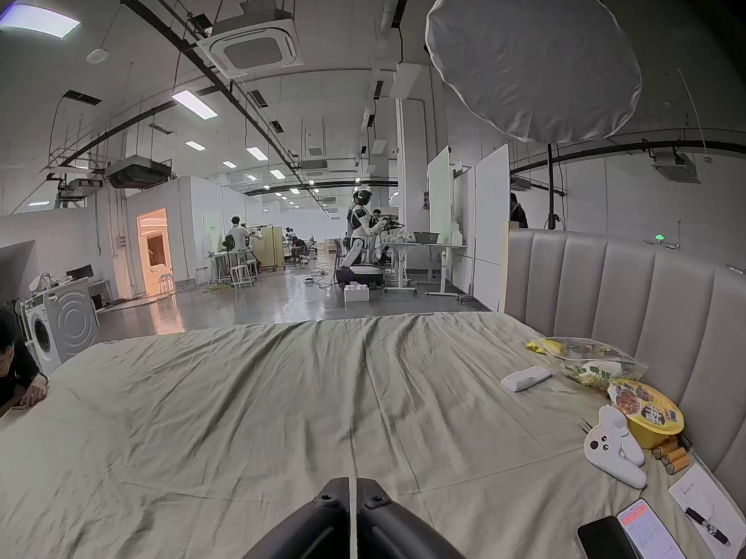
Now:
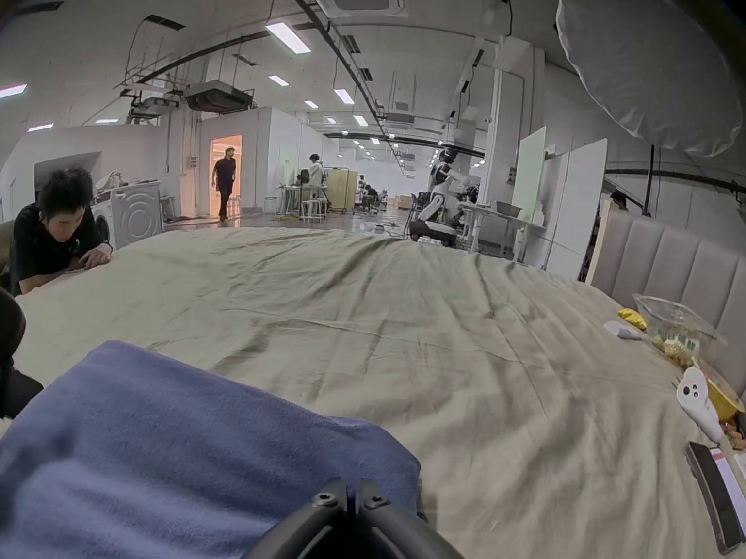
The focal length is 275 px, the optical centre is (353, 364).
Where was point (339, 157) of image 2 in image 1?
[265, 212]
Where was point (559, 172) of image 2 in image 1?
[468, 188]
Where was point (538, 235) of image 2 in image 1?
[461, 254]
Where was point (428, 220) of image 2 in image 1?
[352, 265]
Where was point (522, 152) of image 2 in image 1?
[431, 175]
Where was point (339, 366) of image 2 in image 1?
[197, 540]
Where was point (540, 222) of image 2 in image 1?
[459, 242]
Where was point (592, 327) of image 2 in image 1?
[482, 395]
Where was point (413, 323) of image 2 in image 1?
[264, 475]
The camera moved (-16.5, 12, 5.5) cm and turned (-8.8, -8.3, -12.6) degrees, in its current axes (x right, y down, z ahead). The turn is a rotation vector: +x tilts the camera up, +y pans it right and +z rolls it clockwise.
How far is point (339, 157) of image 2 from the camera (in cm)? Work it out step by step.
In image 1: (265, 212)
Lens distortion: too large to triangulate
Depth: about 570.7 cm
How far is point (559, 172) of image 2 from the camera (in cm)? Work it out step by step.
In image 1: (468, 188)
Lens distortion: too large to triangulate
Depth: about 223.8 cm
